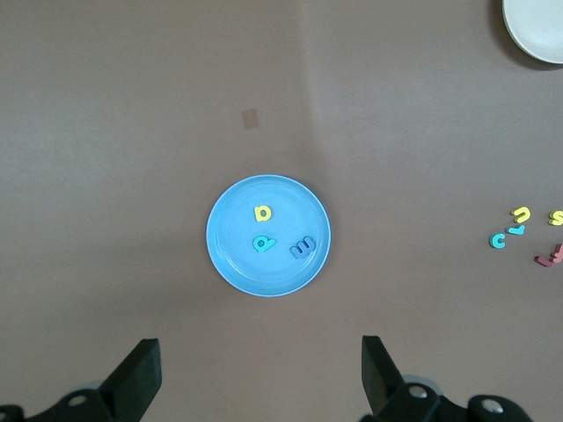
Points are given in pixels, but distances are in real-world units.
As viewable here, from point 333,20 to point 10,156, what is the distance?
0.559 meters

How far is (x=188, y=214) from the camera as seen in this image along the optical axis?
56.1 cm

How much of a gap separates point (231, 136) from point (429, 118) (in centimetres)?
31.9

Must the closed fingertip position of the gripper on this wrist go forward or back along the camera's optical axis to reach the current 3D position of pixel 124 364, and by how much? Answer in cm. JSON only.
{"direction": "back", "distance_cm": 3.9}

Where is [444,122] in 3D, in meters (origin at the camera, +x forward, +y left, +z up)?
(0.546, -0.259, 0.149)

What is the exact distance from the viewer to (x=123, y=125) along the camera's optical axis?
542 mm

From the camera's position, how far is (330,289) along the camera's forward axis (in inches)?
22.82

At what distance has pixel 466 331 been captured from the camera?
59.2 centimetres

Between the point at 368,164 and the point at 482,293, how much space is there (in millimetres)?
300

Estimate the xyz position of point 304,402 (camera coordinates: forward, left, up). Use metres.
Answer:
(0.606, -0.037, -0.335)

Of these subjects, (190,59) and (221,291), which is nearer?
(190,59)

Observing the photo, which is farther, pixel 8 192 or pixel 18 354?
pixel 18 354

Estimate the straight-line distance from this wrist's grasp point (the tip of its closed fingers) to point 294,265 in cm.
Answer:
40.5

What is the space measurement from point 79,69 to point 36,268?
1.105 ft

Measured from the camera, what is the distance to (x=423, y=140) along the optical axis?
1.802 ft

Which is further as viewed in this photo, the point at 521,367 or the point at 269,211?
the point at 521,367

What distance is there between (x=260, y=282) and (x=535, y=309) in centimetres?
48.0

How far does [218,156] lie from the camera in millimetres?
550

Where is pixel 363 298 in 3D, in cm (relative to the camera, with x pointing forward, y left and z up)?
(58.2, -13.6, -14.3)

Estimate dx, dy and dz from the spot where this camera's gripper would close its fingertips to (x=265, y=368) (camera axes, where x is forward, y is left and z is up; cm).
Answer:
(43.3, 2.3, -20.9)

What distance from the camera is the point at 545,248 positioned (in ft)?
1.885

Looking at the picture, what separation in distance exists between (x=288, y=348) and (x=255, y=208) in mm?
252

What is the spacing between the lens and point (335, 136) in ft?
1.796

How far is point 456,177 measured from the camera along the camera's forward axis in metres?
0.557

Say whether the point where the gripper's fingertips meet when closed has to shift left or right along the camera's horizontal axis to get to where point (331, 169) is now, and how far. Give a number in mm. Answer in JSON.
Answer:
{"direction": "right", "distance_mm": 86}
